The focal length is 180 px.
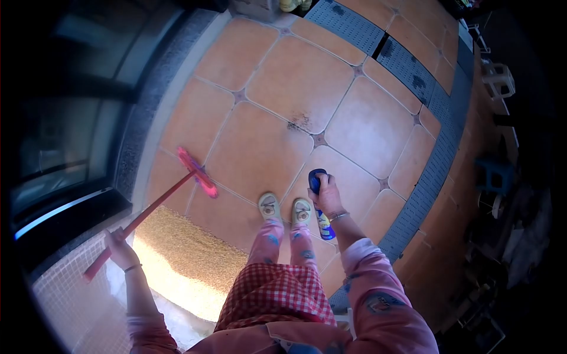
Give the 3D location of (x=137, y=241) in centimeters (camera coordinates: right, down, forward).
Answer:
(-127.7, 53.8, 108.8)

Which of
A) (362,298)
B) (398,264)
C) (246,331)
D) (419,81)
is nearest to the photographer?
(246,331)

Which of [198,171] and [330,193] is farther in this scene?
[198,171]

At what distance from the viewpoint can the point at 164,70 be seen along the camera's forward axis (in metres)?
0.707

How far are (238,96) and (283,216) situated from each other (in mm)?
740

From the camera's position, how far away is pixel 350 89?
90.6 centimetres

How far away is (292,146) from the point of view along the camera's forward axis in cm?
99.1

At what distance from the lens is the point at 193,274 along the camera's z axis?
3.817 ft

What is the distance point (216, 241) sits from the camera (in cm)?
109.0

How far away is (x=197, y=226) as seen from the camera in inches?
42.25

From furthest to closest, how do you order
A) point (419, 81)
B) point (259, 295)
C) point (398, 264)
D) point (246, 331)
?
point (398, 264) → point (419, 81) → point (259, 295) → point (246, 331)

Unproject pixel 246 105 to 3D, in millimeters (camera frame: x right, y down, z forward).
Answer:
(-223, -399, 934)

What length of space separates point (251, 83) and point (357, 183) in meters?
0.842

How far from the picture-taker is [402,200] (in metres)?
1.043

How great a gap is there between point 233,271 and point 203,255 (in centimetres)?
24.3

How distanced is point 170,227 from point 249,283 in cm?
87.0

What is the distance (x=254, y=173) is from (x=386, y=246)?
1067mm

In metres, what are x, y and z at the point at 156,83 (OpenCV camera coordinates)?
(-0.740, -0.535, 0.725)

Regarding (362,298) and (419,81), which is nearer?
(362,298)

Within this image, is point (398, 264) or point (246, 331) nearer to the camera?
point (246, 331)

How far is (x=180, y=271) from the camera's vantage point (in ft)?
3.787

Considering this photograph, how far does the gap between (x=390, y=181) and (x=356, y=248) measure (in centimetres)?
85.0

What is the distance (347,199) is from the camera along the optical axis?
3.461ft
